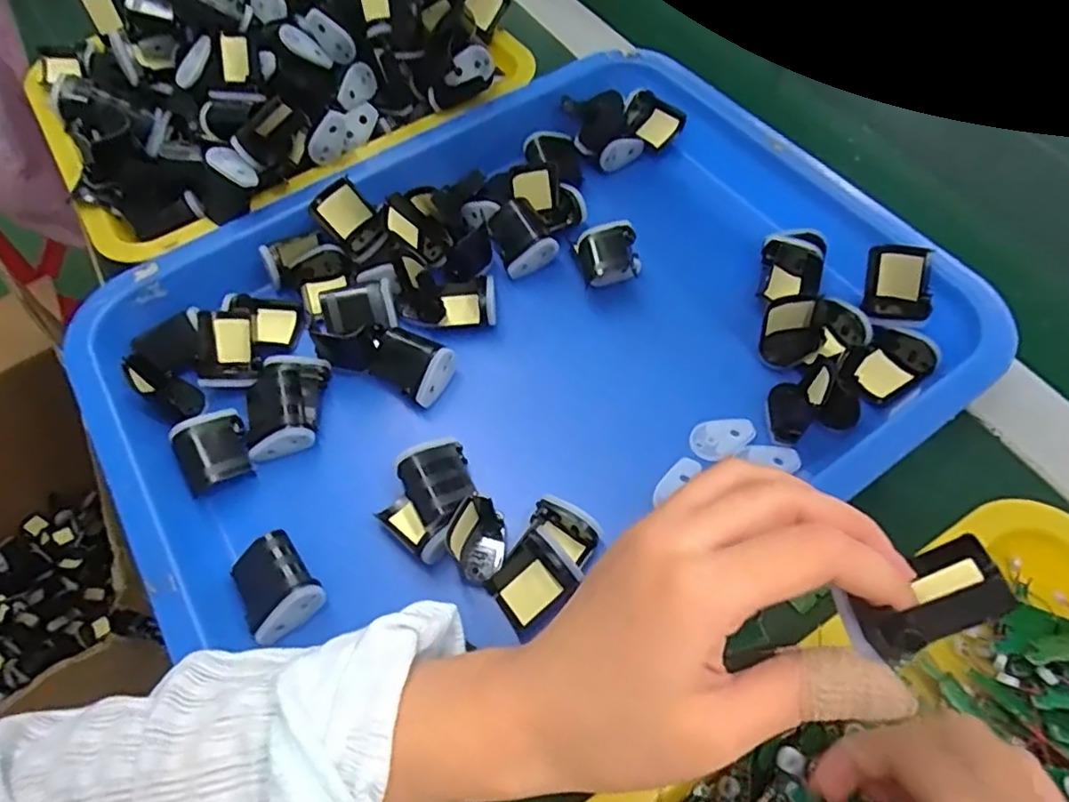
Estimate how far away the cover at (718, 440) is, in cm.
33.6
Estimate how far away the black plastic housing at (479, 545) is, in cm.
31.1
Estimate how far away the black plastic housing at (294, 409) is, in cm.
34.4
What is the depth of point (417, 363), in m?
0.346
